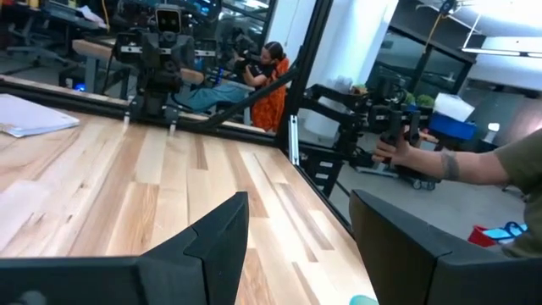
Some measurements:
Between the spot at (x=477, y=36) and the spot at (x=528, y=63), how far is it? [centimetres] 82.4 centimeters
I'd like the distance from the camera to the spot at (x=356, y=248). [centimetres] 45.0 centimeters
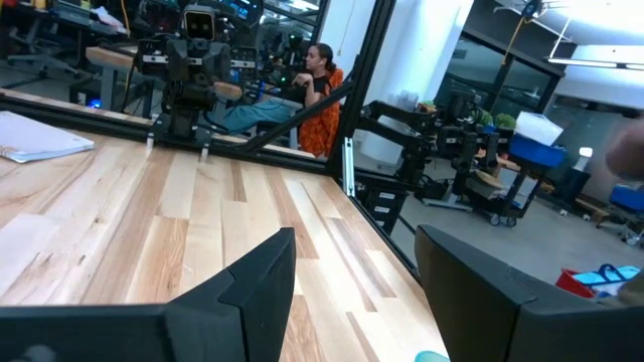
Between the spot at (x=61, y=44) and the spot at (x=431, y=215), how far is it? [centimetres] 448.9 centimeters
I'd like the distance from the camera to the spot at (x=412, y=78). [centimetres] 355.4 centimeters
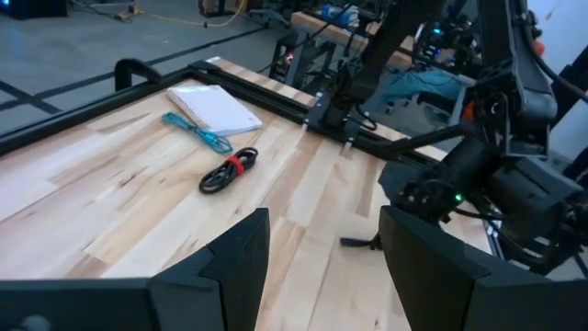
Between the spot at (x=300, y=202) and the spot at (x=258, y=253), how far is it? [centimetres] 40.8 centimeters
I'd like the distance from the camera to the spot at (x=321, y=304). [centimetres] 35.7 centimeters
